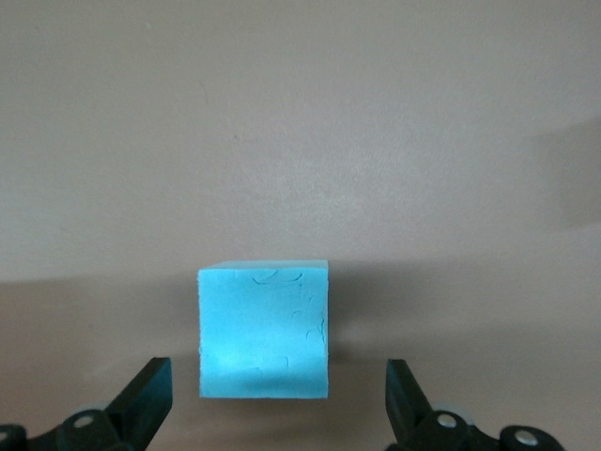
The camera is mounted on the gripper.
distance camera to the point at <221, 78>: 22.6 cm
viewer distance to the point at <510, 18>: 21.7 cm
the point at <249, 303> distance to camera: 16.4 cm
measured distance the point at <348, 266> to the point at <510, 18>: 17.8 cm
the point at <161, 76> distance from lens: 22.8 cm
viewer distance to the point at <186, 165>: 22.7 cm
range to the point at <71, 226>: 23.0 cm
